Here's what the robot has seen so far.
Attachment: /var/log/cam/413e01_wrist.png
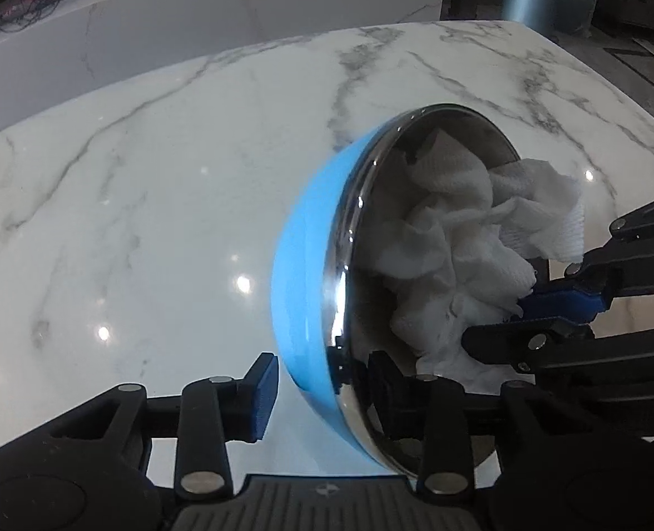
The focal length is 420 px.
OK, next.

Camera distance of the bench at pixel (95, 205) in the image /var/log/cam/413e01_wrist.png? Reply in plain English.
Its depth is about 25.7 cm.
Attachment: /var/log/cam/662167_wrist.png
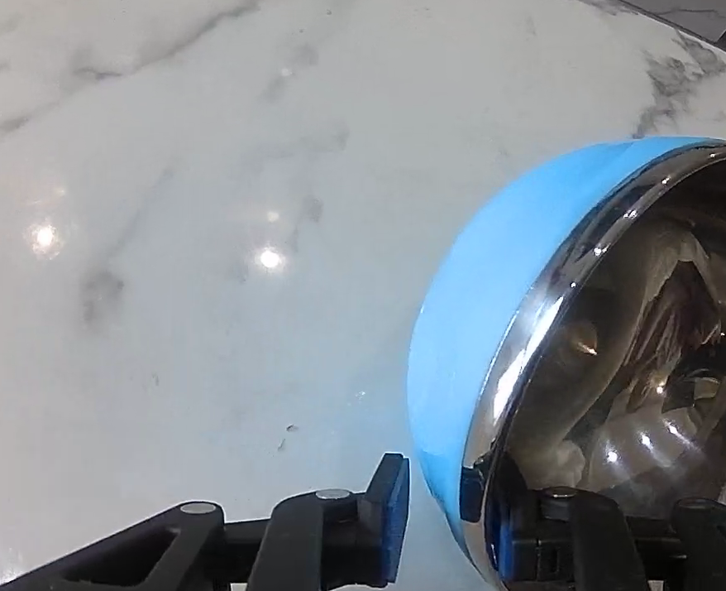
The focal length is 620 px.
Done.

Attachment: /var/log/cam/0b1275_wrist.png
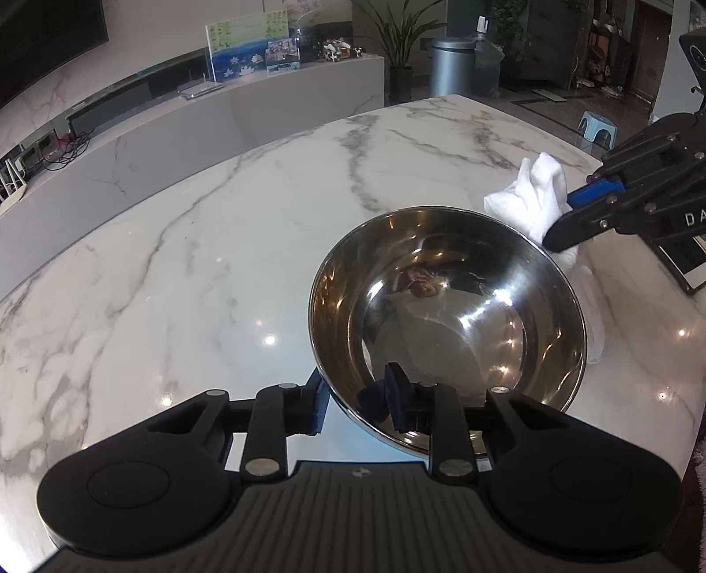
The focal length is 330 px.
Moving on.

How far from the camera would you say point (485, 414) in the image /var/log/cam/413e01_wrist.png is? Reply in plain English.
Roughly 9.0 cm.
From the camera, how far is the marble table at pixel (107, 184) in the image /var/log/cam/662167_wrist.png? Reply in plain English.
20.9 cm from the camera.
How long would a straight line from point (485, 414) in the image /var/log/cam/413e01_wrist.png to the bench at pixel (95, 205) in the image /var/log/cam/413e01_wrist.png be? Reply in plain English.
approx 27.2 cm
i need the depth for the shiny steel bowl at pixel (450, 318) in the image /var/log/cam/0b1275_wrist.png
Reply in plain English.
About 18.9 cm from the camera.
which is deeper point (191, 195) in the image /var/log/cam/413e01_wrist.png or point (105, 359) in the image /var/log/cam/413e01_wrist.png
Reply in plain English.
That's point (191, 195) in the image /var/log/cam/413e01_wrist.png.
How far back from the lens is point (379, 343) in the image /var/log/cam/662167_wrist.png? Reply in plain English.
About 20.5 cm.
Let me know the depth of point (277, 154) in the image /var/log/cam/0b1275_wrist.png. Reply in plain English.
Point (277, 154) in the image /var/log/cam/0b1275_wrist.png sits about 38.6 cm away.
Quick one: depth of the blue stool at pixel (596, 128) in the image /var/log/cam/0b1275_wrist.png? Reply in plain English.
I'd say 138.5 cm.
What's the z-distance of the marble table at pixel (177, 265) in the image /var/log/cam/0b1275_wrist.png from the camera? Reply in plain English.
Approximately 26.4 cm.
